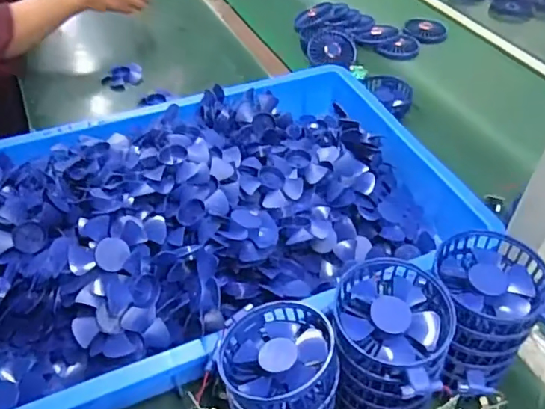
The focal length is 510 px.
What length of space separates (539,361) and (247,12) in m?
0.810

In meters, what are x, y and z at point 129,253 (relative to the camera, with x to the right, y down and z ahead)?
(-0.132, 0.045, 0.468)

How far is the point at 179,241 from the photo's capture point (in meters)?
0.500

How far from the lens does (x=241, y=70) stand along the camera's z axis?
34.07 inches

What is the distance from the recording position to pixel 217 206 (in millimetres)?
509

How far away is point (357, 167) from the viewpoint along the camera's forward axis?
580mm

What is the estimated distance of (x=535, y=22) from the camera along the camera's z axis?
101.7 centimetres

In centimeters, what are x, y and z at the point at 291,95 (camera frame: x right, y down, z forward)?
(2.6, -15.6, 72.2)

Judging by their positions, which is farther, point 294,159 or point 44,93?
point 44,93

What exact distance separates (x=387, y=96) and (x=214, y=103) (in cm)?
31.7

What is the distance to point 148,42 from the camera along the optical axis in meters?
0.992

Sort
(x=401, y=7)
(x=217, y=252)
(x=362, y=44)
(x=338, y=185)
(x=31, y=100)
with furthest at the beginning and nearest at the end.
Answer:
(x=401, y=7), (x=362, y=44), (x=31, y=100), (x=338, y=185), (x=217, y=252)

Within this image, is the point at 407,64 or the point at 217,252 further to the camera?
the point at 407,64

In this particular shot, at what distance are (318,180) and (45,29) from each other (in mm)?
550

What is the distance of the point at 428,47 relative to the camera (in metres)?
0.956

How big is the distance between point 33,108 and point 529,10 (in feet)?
3.164

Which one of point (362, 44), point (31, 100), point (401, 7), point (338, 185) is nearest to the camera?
point (338, 185)

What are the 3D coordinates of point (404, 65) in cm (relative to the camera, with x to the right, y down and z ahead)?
(24.0, -25.4, 92.5)

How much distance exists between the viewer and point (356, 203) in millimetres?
569

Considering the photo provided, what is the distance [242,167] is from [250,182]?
25mm

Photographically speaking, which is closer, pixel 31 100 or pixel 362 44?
pixel 31 100

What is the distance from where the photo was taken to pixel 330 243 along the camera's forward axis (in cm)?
54.9

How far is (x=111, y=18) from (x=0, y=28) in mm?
267
